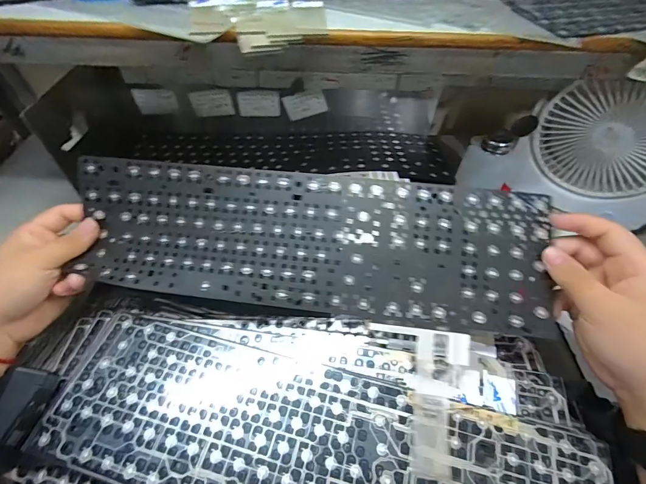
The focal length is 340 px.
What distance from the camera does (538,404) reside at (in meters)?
0.280

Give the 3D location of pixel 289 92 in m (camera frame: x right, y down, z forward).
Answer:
(-0.048, -0.219, 0.499)

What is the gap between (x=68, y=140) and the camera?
1.323 feet

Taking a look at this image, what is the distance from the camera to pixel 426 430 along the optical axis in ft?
0.876

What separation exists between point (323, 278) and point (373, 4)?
0.264 metres

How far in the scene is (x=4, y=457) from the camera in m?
0.256

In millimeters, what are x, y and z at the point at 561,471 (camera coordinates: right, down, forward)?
(175, 169, 251)

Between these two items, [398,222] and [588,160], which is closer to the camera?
[398,222]

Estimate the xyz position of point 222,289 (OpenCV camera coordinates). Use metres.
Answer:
(-0.090, 0.043, 0.308)

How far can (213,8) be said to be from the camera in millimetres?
303

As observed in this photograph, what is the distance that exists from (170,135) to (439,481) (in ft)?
1.850

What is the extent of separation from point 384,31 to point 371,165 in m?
0.189

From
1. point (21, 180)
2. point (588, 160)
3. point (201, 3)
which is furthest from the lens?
point (21, 180)

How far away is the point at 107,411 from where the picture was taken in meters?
0.279

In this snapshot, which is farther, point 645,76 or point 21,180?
point 21,180

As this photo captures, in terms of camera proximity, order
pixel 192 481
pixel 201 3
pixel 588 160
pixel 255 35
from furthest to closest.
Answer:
pixel 588 160 → pixel 201 3 → pixel 255 35 → pixel 192 481

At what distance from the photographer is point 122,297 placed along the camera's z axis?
353 mm

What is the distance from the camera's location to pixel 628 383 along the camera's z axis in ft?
0.797

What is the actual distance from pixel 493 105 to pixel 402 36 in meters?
0.405

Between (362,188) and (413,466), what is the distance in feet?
0.736

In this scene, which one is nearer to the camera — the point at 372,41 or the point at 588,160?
the point at 372,41

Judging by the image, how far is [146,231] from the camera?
328 millimetres

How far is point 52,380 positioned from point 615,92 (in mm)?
639
